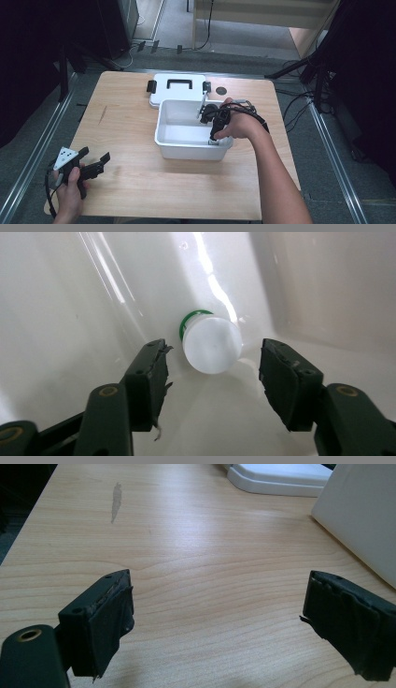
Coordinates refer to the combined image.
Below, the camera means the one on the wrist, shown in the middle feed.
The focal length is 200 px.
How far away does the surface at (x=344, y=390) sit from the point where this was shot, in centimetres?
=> 6.6 centimetres
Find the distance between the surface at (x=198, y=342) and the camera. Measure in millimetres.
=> 135 millimetres
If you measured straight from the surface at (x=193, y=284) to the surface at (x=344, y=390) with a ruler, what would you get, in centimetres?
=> 14.5 centimetres
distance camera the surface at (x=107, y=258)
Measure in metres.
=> 0.170 metres
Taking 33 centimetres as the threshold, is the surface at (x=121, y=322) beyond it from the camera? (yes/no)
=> no
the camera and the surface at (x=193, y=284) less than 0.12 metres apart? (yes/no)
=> no
